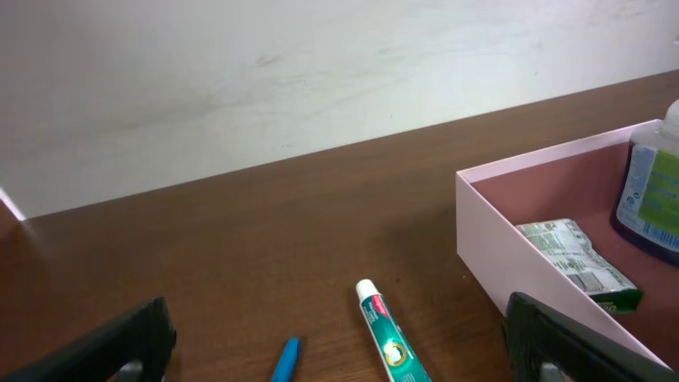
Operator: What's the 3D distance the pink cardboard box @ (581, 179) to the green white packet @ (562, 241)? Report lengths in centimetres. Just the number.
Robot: 7.5
